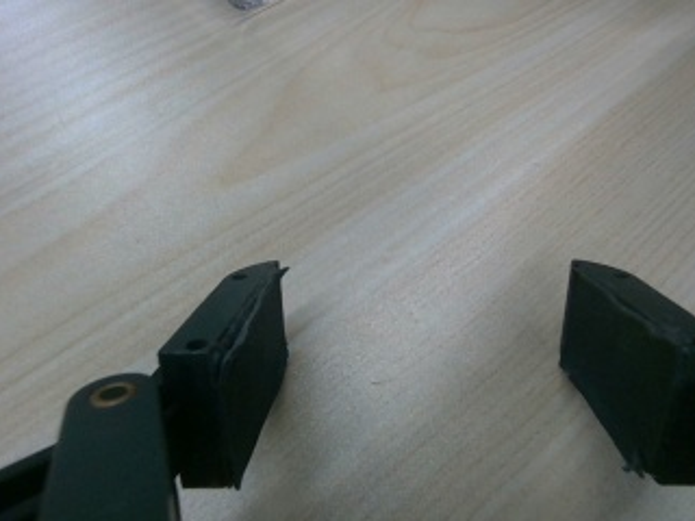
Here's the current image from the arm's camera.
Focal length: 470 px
**Question:** Depth-wise, pixel (x=615, y=476) or pixel (x=324, y=294): which comes first? Format: JSON
**Answer:** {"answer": "pixel (x=615, y=476)"}

**Question:** camera to pixel (x=344, y=87) distance pls
Answer in meters. Format: JSON
**Answer:** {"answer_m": 0.153}

**Question:** For this image, determine the depth of pixel (x=270, y=496). Answer in meters. Format: JSON
**Answer:** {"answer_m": 0.098}

**Question:** What's the range from the camera to pixel (x=261, y=307)? Answer in meters. Format: JSON
**Answer:** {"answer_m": 0.081}

**Question:** I want to know how far pixel (x=463, y=389) is from the camera. Answer in meters. Format: JSON
**Answer:** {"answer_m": 0.105}

**Question:** Distance, pixel (x=607, y=168) to pixel (x=324, y=294)? Answer in meters. Format: JSON
**Answer:** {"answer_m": 0.090}

**Question:** Looking at this photo, what's the depth of pixel (x=607, y=168)? Answer in meters. Format: JSON
**Answer:** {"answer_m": 0.132}

**Question:** how far is pixel (x=270, y=496) from pixel (x=463, y=389) in real life
Answer in meters. Format: JSON
**Answer:** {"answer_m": 0.047}

